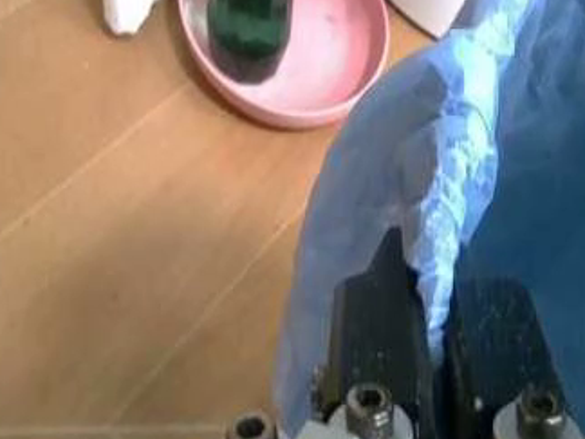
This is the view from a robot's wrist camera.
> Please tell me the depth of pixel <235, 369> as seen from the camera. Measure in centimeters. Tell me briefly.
Close to 47.3cm.
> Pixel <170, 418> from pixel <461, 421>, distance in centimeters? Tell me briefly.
Approximately 38.6cm.
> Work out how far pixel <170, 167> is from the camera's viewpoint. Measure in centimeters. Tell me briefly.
Somewhere near 53.0cm.
